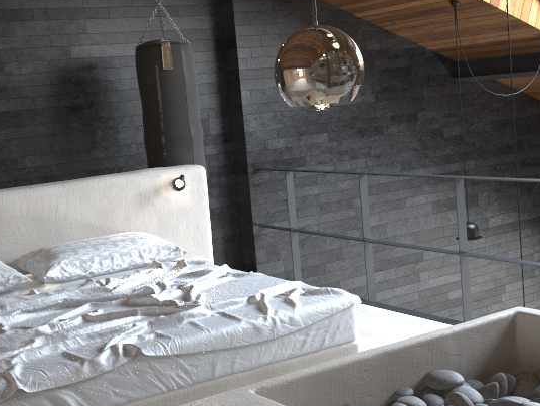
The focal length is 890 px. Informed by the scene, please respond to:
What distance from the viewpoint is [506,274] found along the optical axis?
9136 millimetres

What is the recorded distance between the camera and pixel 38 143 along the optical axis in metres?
6.56

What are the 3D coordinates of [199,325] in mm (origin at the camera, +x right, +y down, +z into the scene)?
(-278, 483, 3517)

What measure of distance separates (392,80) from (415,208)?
1.22m

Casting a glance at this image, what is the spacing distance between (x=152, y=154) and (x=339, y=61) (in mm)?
5052

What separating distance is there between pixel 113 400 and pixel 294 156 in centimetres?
459

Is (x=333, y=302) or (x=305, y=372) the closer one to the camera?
(x=305, y=372)

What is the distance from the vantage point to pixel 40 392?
10.1ft

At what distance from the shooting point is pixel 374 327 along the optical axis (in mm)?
5623

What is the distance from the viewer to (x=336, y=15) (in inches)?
307

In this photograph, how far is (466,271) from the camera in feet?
18.3

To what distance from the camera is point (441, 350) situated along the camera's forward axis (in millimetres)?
3316

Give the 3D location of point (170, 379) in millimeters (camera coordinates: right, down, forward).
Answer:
(-375, 663, 3362)

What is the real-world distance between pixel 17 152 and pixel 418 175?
2.89 meters

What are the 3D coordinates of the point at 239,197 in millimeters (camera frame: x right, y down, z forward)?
(-256, -43, 7551)

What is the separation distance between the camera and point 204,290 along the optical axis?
4.18 meters

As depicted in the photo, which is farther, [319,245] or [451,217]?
[451,217]

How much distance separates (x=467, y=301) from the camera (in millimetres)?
5599

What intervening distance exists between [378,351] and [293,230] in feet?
12.9

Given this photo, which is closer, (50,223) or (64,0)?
(50,223)

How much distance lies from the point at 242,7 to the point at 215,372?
14.5 ft

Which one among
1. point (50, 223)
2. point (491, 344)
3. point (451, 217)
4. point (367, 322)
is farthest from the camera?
point (451, 217)

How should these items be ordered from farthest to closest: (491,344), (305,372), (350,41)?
(491,344)
(305,372)
(350,41)
